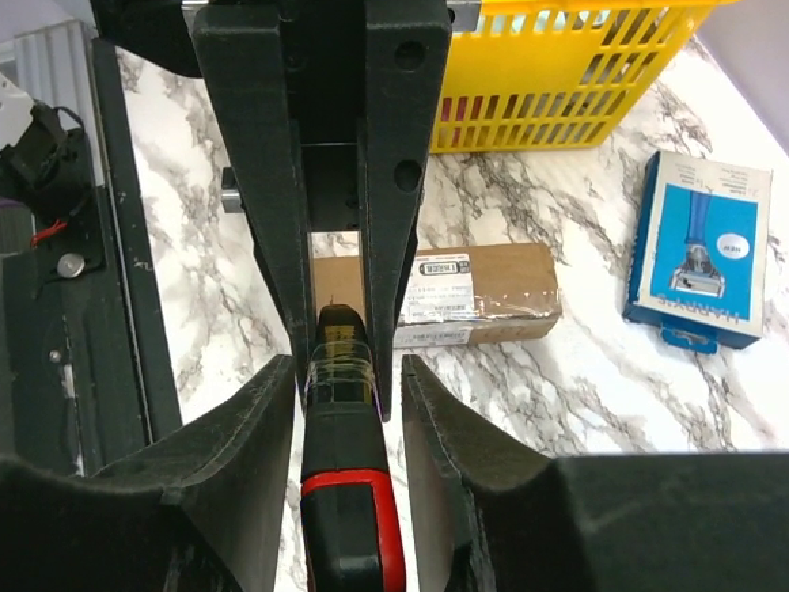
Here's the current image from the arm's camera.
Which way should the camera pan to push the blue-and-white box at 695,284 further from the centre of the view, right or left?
left
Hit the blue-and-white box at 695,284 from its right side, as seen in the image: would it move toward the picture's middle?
yes
